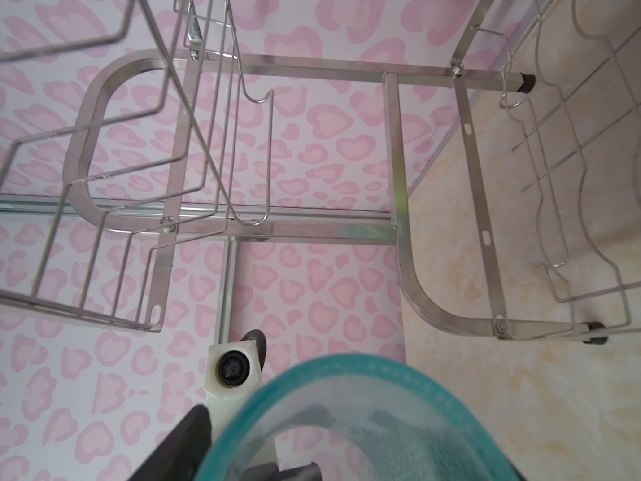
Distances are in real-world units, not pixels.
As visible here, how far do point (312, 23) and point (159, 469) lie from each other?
16.09 inches

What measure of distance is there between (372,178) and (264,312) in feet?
1.228

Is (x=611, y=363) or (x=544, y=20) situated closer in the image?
(x=611, y=363)

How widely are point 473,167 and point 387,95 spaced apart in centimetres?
9.8

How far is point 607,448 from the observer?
21.4 cm

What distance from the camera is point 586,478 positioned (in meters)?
0.228

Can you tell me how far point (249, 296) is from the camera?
707 mm

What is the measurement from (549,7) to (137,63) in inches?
15.00

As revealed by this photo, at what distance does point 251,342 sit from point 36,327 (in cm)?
72.6

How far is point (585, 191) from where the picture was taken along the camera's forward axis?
24.1 centimetres

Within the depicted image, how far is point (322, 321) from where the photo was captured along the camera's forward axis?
27.68 inches

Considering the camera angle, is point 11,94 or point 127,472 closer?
point 11,94

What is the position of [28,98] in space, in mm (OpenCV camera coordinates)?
(-448, -203, 471)

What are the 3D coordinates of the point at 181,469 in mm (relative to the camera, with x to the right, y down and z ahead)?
(-34, 52, 72)

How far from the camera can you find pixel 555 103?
0.901ft

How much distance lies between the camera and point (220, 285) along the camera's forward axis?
677 millimetres

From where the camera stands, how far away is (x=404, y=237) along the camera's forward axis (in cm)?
23.9

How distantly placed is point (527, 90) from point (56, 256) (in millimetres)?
920

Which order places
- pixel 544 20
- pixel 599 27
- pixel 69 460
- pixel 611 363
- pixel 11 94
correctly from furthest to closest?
pixel 69 460 > pixel 11 94 > pixel 544 20 > pixel 599 27 > pixel 611 363

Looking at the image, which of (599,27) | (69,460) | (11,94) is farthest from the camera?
(69,460)

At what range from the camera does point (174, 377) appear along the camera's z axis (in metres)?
0.635

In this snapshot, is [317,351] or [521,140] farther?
[317,351]

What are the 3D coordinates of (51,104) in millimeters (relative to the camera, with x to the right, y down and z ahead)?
(-421, -198, 480)
